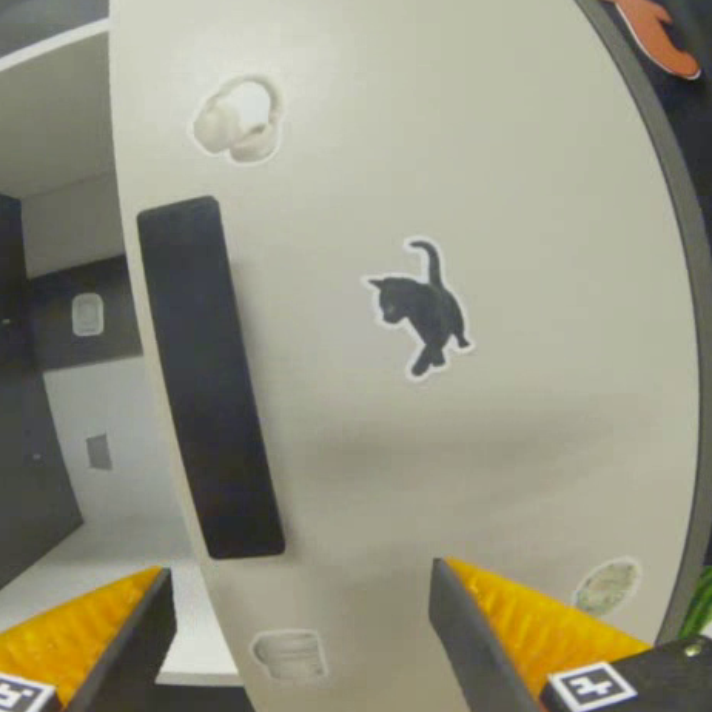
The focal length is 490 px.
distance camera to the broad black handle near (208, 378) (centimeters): 16.8
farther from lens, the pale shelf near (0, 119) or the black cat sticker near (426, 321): pale shelf
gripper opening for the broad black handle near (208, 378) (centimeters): 3.1
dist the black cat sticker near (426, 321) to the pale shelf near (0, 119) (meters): 0.363
